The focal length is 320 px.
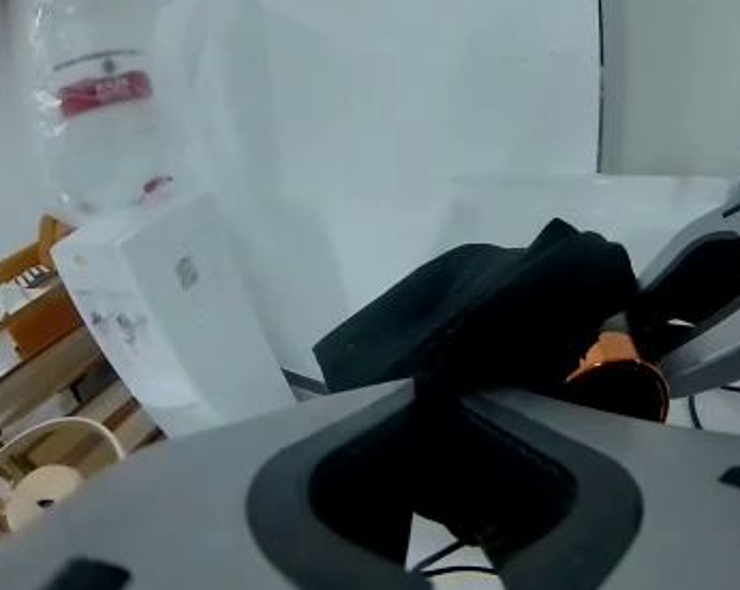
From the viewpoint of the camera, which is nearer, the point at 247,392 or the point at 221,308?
the point at 221,308

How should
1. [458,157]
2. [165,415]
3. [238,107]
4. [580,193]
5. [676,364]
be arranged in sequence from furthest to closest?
1. [165,415]
2. [238,107]
3. [458,157]
4. [580,193]
5. [676,364]

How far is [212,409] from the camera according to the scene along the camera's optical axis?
2.488ft

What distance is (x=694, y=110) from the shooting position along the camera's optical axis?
1.160ft

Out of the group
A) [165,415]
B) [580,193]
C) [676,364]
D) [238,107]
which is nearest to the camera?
[676,364]

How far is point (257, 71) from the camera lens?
1.956 feet

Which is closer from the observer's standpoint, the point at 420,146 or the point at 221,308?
the point at 420,146

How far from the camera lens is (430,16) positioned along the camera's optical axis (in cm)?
38.8

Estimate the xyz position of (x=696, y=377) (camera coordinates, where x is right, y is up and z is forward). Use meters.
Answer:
(0.155, -0.051, 0.113)

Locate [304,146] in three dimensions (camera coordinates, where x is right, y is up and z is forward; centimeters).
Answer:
(-15.0, 31.4, 64.9)

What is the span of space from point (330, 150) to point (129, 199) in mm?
436

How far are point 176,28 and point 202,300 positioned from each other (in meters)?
0.71

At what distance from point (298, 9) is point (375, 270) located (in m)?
0.58

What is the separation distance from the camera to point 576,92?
0.36 meters

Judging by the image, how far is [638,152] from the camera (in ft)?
1.50

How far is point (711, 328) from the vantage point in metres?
0.11

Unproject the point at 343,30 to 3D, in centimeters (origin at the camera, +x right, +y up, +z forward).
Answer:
(-6.7, 47.1, 46.6)

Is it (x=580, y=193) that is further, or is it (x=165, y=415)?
(x=165, y=415)

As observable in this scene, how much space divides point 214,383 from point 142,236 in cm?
37.6

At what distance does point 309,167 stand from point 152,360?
1.837 feet

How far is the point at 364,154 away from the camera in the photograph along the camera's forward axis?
594 mm

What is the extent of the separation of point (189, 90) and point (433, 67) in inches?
27.05

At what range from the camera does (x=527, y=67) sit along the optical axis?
1.218 feet
